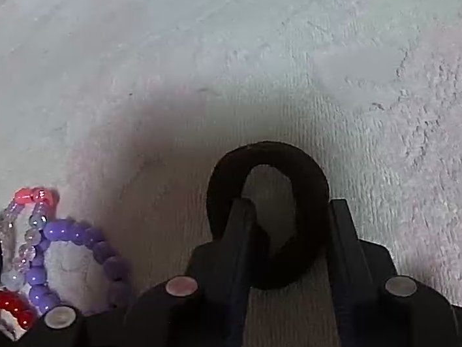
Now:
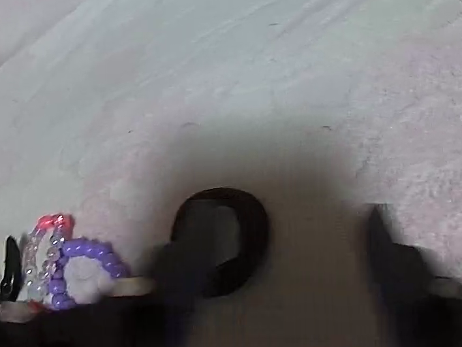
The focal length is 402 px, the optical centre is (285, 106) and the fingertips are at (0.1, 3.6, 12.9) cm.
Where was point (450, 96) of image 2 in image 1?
out of view
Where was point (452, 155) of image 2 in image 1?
out of view
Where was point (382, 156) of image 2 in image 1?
[444, 143]
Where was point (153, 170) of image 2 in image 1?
[157, 142]
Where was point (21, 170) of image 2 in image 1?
out of view
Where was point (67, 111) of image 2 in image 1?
[54, 68]
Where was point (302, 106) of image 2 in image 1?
[346, 78]
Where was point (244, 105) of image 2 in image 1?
[274, 72]
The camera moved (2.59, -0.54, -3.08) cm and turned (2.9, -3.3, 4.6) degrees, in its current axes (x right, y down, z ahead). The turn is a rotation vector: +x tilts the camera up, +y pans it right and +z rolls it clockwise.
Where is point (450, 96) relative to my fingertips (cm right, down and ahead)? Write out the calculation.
Same point in image 1: out of view, so can't triangulate
Depth ≈ 17.2 cm
Right of the camera ≈ 7.5 cm
Down from the camera ≈ -0.5 cm
From the fingertips = (right, down, depth) - fingertips = (7.5, -0.5, 17.2) - (0.1, 3.6, 12.9) = (7.4, -4.1, 4.3) cm
Between the fingers? no
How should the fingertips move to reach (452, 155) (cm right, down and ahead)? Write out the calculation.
Same point in image 1: out of view, so can't triangulate
Depth ≈ 15.4 cm
Right of the camera ≈ 6.9 cm
Down from the camera ≈ 2.0 cm
From the fingertips = (right, down, depth) - fingertips = (6.9, 2.0, 15.4) - (0.1, 3.6, 12.9) = (6.8, -1.6, 2.5) cm
Between the fingers? no
